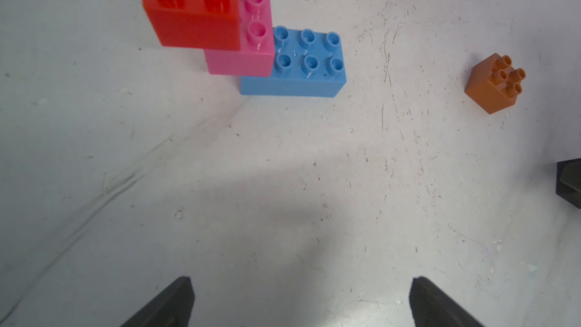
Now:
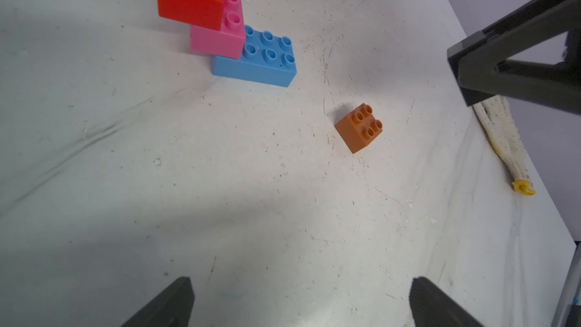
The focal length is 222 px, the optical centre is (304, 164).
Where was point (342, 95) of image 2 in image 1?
[408, 98]
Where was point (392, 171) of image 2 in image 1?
[475, 200]
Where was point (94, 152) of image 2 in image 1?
[114, 209]
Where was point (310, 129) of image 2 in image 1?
[362, 152]
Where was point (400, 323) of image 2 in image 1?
out of view
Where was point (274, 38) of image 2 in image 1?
[317, 36]
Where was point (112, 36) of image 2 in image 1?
[129, 63]
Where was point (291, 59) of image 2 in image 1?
[339, 65]
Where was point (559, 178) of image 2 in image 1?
out of view
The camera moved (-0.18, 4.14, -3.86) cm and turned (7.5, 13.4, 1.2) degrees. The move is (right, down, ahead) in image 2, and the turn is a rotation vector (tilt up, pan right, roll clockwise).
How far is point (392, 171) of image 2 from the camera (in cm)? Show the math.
Same point in image 1: (475, 200)
Lens distortion: small
Corrected for the turn = (475, 200) rotated by (-7.5, -13.4, -1.2) degrees = (408, 221)
Disparity in y = 221 - 171 = 50 px
Pixels from centre = 221 - 164 = 57 px
Depth = (focal length * move down - pixels from centre * move ahead) / disparity = (222 * 4.14 - 57 * (-3.86)) / 50 = (919.08 - (-220.02)) / 50 = 1139.1 / 50 = 22.8 cm
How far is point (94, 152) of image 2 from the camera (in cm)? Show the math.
Same point in image 1: (114, 209)
Lens distortion: small
Corrected for the turn = (114, 209) rotated by (-7.5, -13.4, -1.2) degrees = (-13, 265)
Disparity in y = 265 - 152 = 113 px
Pixels from centre = 265 - 164 = 101 px
Depth = (focal length * move down - pixels from centre * move ahead) / disparity = (222 * 4.14 - 101 * (-3.86)) / 113 = (919.08 - (-389.86)) / 113 = 1308.94 / 113 = 11.6 cm
